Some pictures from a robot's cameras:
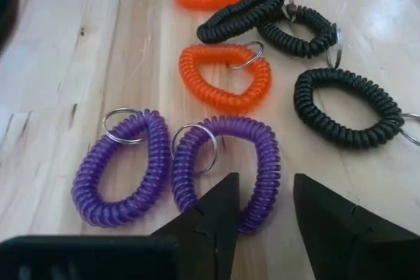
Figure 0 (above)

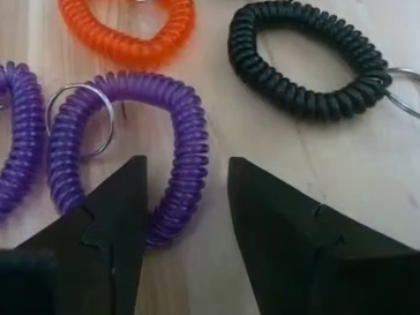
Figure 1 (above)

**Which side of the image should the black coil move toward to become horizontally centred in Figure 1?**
left

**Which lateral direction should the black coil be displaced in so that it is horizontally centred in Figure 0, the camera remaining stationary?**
left

